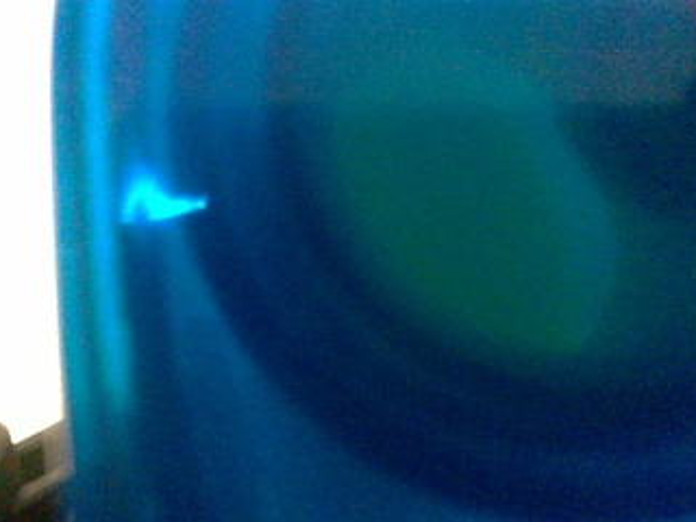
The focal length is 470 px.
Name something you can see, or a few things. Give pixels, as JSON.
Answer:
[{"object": "blue bottle", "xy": [416, 270]}]

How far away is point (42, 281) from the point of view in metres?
0.173

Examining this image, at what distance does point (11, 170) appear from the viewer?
179mm

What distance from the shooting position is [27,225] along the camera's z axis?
176 millimetres

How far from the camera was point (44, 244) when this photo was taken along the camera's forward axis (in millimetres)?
175

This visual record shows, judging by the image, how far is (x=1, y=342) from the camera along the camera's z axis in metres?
0.168

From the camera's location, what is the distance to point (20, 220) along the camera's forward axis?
0.176 m

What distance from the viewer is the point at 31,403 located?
0.165 m

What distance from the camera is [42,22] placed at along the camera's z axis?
0.628ft
